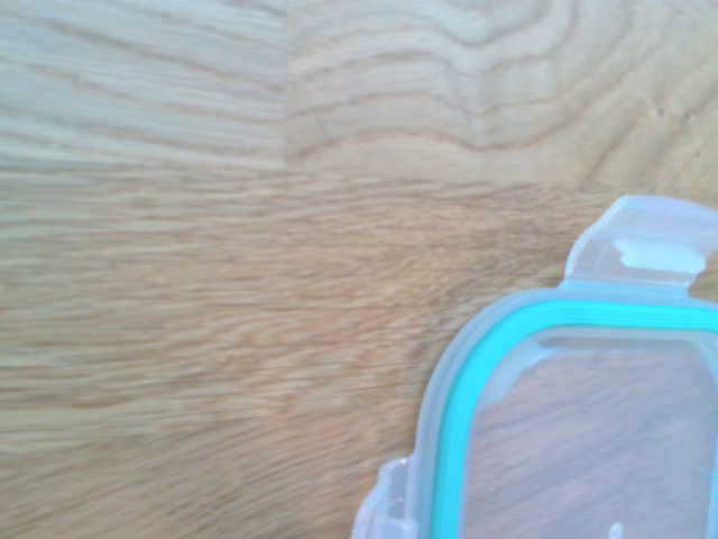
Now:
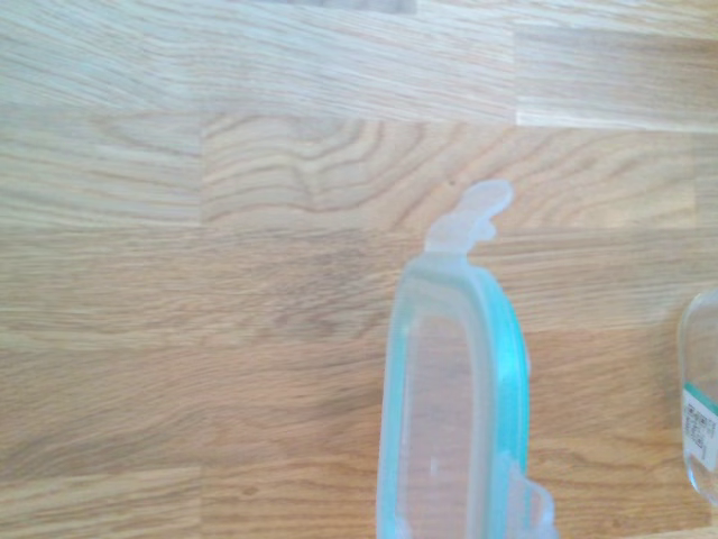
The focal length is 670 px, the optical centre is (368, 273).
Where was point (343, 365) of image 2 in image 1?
[507, 426]
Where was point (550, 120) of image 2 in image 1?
out of view
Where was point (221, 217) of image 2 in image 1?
[321, 151]
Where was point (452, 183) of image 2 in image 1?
[661, 113]
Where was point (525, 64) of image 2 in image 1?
out of view
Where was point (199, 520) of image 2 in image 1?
out of view
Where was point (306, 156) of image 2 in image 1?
[467, 40]
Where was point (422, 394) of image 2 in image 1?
[608, 461]
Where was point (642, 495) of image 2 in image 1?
out of view
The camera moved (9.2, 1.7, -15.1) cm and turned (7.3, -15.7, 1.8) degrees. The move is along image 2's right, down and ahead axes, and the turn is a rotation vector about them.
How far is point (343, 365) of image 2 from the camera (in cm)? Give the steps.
In image 1: (507, 426)
Lens distortion: small
Without the rotation = (507, 426) rotated by (-7.3, 15.7, -1.8) degrees = (734, 533)
Parallax in x = 734 − 343 = 391 px
Pixels from centre = 734 − 368 = 366 px
Depth = (focal length × move right − pixels from centre × move ahead) / parallax = (670 × 9.2 − 366 × (-15.1)) / 391 = (6164 − (-5526.6)) / 391 = 11690.6 / 391 = 29.9 cm
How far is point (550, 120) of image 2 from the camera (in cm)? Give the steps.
In image 1: out of view, so can't triangulate
Depth ≈ 33.4 cm
